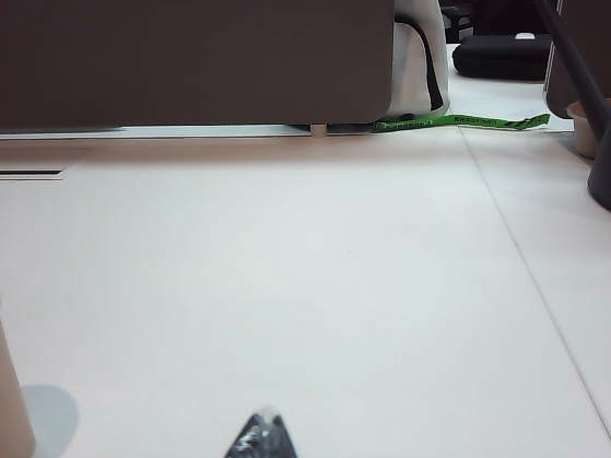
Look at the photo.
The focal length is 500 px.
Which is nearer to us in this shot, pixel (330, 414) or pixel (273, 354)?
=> pixel (330, 414)
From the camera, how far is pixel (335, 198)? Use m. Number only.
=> 0.540
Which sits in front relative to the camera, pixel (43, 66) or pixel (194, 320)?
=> pixel (194, 320)
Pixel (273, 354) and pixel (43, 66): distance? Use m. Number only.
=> 0.585
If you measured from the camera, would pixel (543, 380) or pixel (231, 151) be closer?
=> pixel (543, 380)
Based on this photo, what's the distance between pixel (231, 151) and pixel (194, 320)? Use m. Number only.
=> 0.363
